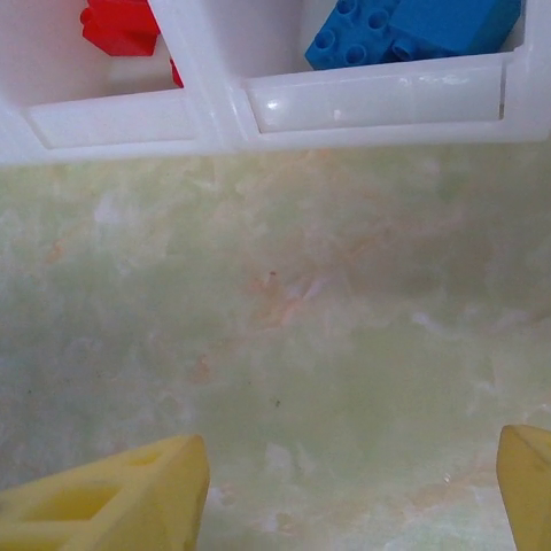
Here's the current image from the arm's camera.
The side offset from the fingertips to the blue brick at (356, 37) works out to 0.3 cm to the right.
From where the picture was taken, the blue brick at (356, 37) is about 17.9 cm away.
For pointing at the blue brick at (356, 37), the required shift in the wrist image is up.
